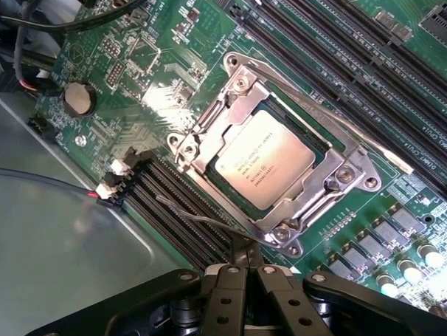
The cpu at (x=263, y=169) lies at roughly 153mm from the camera.
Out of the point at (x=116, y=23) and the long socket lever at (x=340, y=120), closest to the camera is the long socket lever at (x=340, y=120).
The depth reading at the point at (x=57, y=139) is 202mm.
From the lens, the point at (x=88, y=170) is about 199mm away.
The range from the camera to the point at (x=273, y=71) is 147mm.
